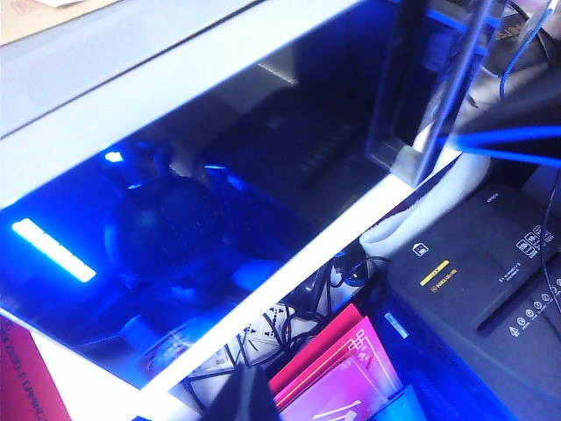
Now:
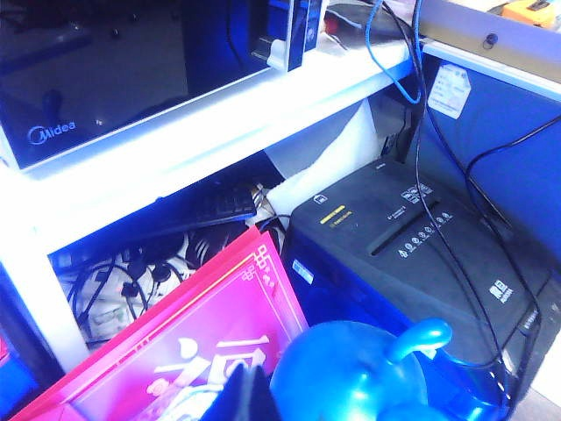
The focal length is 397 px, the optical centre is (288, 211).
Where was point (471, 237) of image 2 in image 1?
out of view
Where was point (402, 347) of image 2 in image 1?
out of view
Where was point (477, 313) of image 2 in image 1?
out of view
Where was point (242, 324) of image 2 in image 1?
[337, 397]
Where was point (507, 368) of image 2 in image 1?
out of view
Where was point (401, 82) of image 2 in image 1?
hidden
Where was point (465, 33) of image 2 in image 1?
out of view
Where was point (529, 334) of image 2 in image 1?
out of view
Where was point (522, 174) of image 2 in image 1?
out of view
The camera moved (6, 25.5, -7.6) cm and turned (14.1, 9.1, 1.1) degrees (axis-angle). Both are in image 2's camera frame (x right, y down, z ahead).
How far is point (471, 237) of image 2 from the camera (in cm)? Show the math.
In image 1: out of view, so can't triangulate
Depth ≈ 71.8 cm
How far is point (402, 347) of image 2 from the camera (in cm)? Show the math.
In image 1: out of view, so can't triangulate
Depth ≈ 40.1 cm
